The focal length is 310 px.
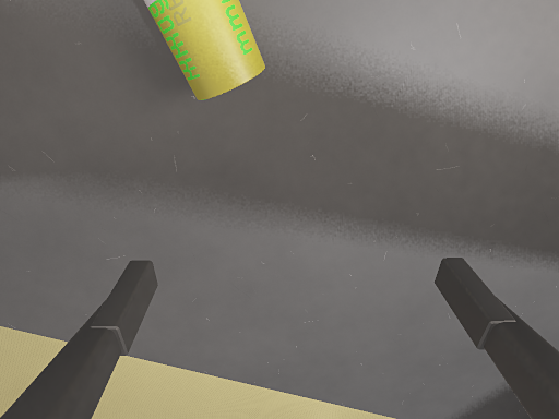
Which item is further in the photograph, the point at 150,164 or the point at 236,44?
the point at 150,164

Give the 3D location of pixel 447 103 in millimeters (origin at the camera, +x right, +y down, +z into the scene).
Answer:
(88, -56, 166)

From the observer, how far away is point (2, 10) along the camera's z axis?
132 millimetres

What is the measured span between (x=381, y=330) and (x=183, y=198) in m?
0.196

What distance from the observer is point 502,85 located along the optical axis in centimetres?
16.3

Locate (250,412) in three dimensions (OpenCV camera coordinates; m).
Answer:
(-0.194, 1.364, 2.106)

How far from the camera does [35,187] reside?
175 mm

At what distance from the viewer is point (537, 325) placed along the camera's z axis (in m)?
0.278

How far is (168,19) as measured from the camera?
112mm

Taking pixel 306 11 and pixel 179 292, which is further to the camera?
pixel 179 292

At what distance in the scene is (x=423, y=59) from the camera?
6.04 inches

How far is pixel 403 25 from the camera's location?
145mm

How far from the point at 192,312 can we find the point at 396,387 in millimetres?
225

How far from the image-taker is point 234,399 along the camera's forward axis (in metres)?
2.003

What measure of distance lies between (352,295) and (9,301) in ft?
0.802

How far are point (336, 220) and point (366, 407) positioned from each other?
9.83 inches

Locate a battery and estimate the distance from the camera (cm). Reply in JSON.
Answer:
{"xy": [209, 43], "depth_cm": 11.4}

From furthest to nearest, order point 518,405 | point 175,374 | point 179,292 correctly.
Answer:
point 175,374 > point 518,405 > point 179,292
